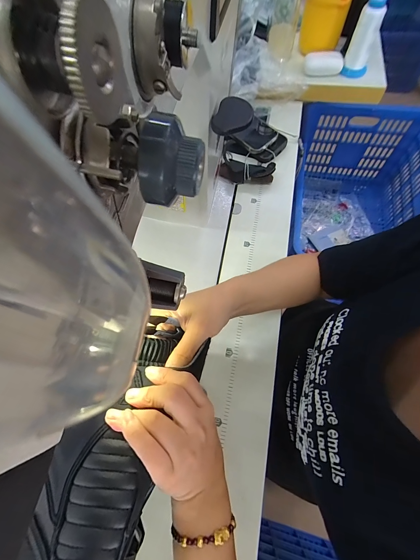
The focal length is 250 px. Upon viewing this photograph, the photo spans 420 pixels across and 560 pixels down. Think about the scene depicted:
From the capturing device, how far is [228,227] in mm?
487

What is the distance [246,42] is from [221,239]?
0.41m

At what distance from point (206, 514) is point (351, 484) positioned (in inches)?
4.98

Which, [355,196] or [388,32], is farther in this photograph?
[388,32]

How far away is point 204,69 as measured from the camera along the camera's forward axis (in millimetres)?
234

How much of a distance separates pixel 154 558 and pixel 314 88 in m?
0.88

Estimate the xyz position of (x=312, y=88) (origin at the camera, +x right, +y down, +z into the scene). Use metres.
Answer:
(0.231, -0.430, 0.562)

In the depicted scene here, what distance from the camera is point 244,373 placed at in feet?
1.28

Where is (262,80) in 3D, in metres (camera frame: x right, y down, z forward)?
(0.114, -0.424, 0.537)

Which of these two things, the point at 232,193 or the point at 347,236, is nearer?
the point at 232,193

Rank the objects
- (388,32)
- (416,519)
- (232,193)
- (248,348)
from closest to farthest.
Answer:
1. (416,519)
2. (248,348)
3. (232,193)
4. (388,32)

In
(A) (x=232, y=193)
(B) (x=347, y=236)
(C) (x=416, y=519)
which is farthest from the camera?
(B) (x=347, y=236)

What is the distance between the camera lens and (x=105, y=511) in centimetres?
17.4

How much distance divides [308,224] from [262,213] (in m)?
0.56

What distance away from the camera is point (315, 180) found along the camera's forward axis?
1.05 meters

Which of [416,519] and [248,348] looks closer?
[416,519]

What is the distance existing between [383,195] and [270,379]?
0.97m

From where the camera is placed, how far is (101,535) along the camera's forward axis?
0.17 metres

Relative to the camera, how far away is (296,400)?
1.298ft

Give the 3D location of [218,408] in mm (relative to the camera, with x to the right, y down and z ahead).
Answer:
(13, 193, 370)

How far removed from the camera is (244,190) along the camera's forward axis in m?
0.51

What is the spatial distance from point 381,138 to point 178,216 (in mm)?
878

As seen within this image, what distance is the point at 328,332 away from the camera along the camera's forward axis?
302 mm
